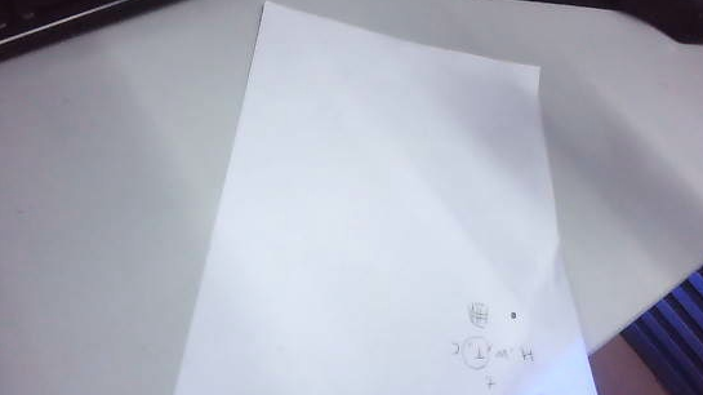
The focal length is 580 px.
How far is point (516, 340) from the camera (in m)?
0.32
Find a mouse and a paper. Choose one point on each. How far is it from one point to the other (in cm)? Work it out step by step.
Mouse: at (677, 1), depth ≈ 50.6 cm
Paper: at (379, 244), depth ≈ 33.5 cm
Offset across the image ≈ 33.5 cm
Depth offset = 50.6 − 33.5 = 17.1 cm
Total distance = √(offset across the image² + depth offset²) = √(33.5² + 17.1²) = 37.6 cm
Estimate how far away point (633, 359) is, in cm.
126.0
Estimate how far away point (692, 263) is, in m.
0.39
